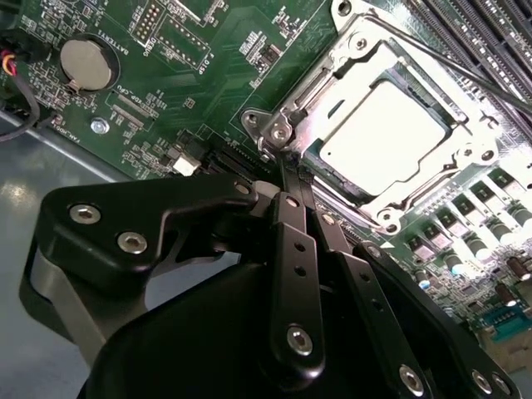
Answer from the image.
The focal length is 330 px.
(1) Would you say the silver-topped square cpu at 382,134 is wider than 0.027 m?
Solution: Yep.
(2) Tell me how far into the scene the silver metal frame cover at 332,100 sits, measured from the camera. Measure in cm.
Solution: Estimated at 13.2 cm.
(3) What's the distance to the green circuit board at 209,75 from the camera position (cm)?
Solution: Estimated at 13.6 cm.
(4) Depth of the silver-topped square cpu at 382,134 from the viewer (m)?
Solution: That's 0.139 m.
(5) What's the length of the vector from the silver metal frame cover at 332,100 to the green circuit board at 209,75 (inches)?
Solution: That's roughly 2.0 in.
